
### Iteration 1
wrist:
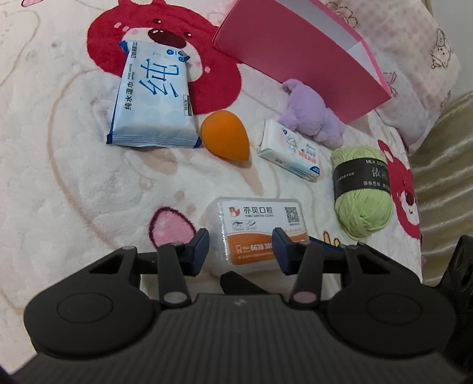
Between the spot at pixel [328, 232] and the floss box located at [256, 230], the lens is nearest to the floss box located at [256, 230].
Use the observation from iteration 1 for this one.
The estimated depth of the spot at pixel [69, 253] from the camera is 4 in.

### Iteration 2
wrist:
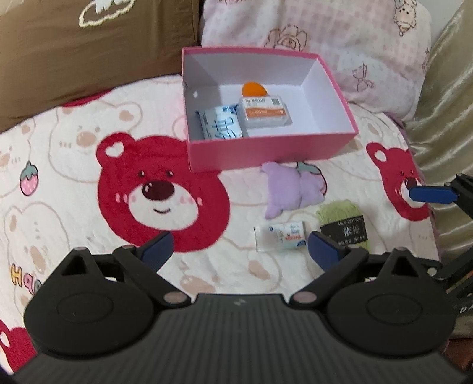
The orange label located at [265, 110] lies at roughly 16 in from the camera.
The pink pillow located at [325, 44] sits 16 in from the camera.

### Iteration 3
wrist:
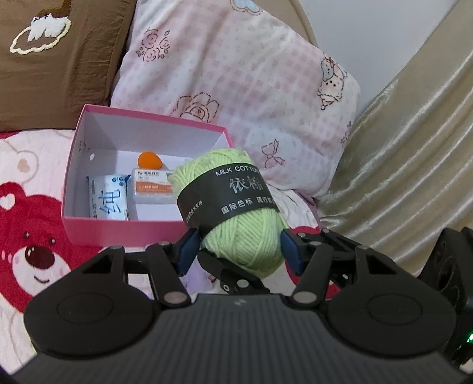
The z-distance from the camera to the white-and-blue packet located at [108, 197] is 12 in.
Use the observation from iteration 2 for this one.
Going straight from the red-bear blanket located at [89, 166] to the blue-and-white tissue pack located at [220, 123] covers 10 in.
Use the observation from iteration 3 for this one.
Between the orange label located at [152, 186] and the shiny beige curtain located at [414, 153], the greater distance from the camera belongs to the shiny beige curtain.
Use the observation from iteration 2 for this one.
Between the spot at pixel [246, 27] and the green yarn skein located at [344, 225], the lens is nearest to the green yarn skein located at [344, 225].
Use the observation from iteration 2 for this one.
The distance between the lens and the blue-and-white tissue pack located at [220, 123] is 15 in.
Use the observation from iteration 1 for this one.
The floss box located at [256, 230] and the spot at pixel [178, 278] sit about 4 in from each other.
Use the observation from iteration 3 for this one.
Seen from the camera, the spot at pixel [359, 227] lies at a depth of 29 in.
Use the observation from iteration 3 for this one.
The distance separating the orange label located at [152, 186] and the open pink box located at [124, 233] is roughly 5 in.
